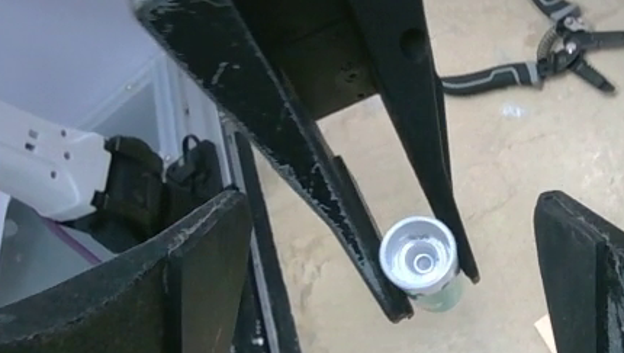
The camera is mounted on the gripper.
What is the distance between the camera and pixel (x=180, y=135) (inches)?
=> Looking through the camera, pixel (x=180, y=135) is about 29.4 in away.
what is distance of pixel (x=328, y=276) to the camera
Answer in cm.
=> The camera sees pixel (x=328, y=276) at a depth of 54.5 cm.
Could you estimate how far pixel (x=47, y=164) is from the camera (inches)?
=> Pixel (x=47, y=164) appears at a camera distance of 20.0 in.
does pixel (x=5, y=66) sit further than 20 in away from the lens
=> Yes
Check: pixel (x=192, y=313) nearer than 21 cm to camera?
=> Yes
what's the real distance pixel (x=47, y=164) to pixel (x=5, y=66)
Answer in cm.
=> The straight-line distance between pixel (x=47, y=164) and pixel (x=5, y=66) is 37.1 cm.
